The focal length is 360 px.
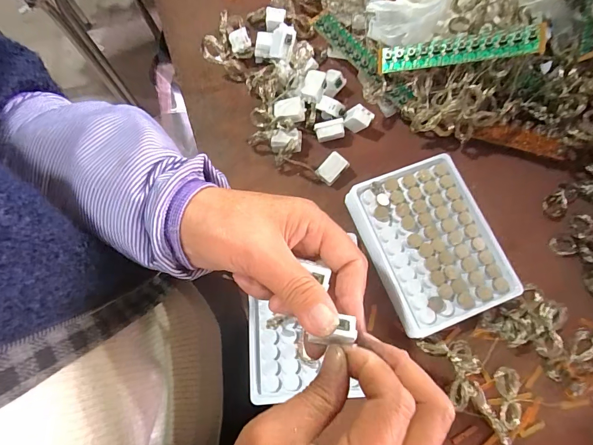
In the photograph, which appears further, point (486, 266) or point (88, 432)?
point (486, 266)

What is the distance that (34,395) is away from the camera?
0.198m

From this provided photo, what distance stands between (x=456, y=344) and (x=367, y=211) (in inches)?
5.17

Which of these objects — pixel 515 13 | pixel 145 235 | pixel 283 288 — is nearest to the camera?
pixel 283 288

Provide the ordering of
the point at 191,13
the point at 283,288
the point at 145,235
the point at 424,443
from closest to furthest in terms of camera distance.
1. the point at 424,443
2. the point at 283,288
3. the point at 145,235
4. the point at 191,13

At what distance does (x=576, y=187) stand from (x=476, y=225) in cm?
11.9

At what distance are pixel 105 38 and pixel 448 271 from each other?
58.47 inches

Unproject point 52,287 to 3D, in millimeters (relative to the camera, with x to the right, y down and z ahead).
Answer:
(-140, 37, 205)

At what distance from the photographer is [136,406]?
0.258m

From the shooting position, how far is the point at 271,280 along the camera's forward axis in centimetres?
20.5

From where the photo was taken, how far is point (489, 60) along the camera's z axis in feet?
0.991

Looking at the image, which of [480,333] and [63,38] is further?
[63,38]

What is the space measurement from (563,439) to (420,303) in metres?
0.155

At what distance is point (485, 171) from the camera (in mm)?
350

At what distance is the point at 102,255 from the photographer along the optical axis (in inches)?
9.32

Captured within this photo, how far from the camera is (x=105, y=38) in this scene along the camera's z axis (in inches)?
51.31

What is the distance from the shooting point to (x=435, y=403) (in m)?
0.172

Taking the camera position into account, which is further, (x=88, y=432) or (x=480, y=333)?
(x=480, y=333)

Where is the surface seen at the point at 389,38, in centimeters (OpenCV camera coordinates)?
(8.4, -16.7, 32.5)

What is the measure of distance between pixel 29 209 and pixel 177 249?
0.081 meters

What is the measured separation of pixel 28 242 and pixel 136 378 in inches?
5.14

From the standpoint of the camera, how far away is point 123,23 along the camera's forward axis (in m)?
1.286

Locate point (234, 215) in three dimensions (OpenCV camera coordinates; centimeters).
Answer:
(-3.6, -0.4, 21.2)
